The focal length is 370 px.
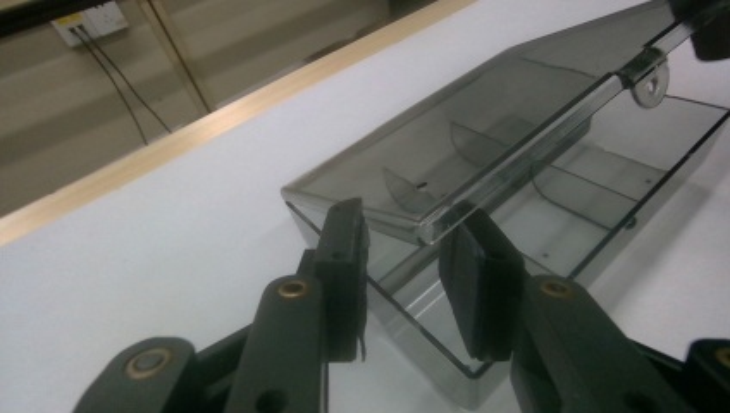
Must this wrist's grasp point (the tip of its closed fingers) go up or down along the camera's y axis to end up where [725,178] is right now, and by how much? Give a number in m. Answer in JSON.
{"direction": "up", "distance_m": 0.022}

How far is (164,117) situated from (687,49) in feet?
4.474

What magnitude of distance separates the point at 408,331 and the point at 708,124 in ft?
0.591

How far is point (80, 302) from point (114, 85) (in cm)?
115.1

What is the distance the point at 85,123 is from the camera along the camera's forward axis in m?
1.108

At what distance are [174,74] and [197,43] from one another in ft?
0.432

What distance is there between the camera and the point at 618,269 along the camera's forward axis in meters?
0.174

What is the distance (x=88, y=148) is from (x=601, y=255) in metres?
1.385

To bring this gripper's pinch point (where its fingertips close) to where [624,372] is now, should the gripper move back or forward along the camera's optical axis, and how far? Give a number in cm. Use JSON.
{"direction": "back", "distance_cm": 6.4}

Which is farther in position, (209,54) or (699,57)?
(209,54)

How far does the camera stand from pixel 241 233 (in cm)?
24.2

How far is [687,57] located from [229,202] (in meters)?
0.366

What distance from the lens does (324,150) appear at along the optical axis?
0.953 ft

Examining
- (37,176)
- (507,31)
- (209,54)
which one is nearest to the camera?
(507,31)

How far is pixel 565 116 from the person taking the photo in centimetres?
11.5

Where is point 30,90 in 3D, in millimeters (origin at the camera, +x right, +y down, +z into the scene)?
(-903, -313, 1002)

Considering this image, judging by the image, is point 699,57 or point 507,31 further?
point 507,31

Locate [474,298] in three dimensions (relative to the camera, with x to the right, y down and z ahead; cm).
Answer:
(2.3, 1.9, 7.7)

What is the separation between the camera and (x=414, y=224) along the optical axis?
0.308 feet

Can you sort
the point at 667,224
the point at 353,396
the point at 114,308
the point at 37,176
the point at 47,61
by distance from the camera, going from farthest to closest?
the point at 37,176 > the point at 47,61 > the point at 114,308 > the point at 667,224 > the point at 353,396

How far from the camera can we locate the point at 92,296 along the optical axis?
0.226 m

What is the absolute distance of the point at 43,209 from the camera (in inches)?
13.65

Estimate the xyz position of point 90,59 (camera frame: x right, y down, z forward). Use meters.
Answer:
(-0.786, -0.421, 1.062)

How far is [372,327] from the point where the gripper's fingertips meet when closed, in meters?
0.083

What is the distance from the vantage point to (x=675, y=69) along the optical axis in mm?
279

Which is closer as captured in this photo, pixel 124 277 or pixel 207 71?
pixel 124 277

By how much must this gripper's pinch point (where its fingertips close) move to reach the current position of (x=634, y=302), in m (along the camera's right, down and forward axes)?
(0.108, 0.036, 0.049)
